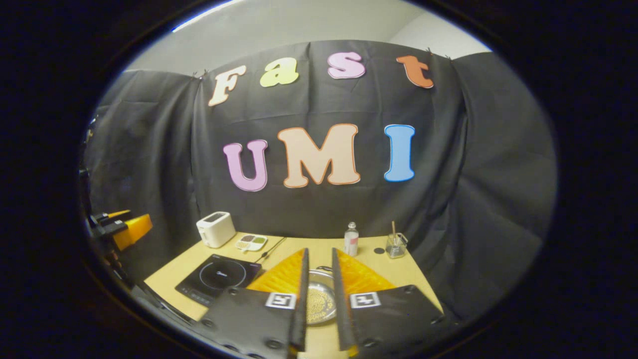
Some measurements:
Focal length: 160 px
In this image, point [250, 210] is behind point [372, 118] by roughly 13.9 cm.
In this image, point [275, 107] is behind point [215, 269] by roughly 24.0 cm.
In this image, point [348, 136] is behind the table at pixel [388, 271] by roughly 21.4 cm.
